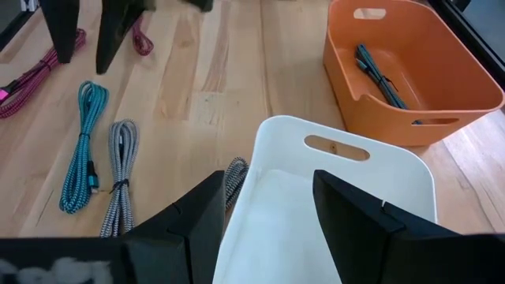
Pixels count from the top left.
Query: Where's the orange bin at x=450, y=91 relative to the claw, left or right?
A. right B. left
Result: A. right
Query: I need the approach-axis distance from the fingertips to the white bin at x=274, y=252.
A. 5.6 cm B. 8.3 cm C. 12.4 cm D. 3.8 cm
Result: B. 8.3 cm
Query: How far does the hand need to go straight ahead to be even with the orange bin at x=450, y=91?
A. 40.8 cm B. 77.9 cm C. 21.3 cm
Result: C. 21.3 cm
